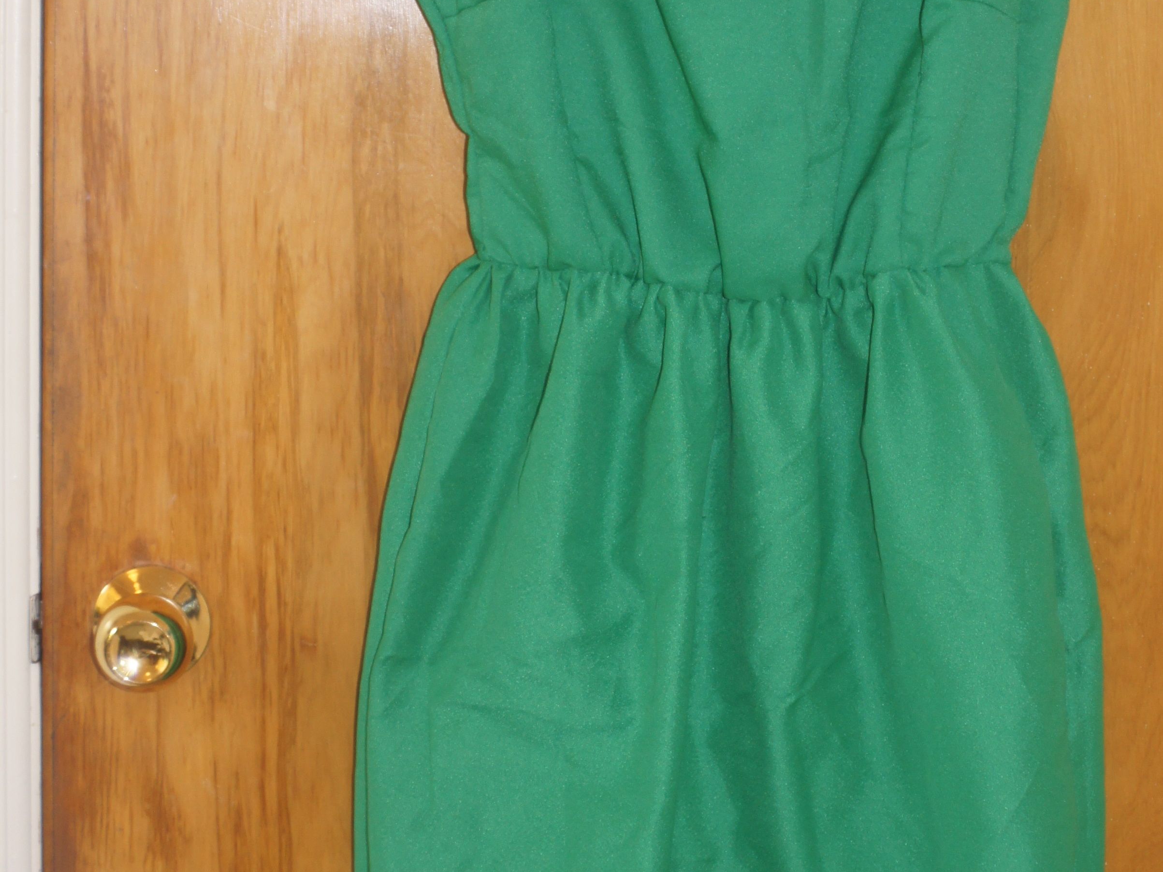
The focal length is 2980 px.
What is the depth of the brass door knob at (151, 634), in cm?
160.7
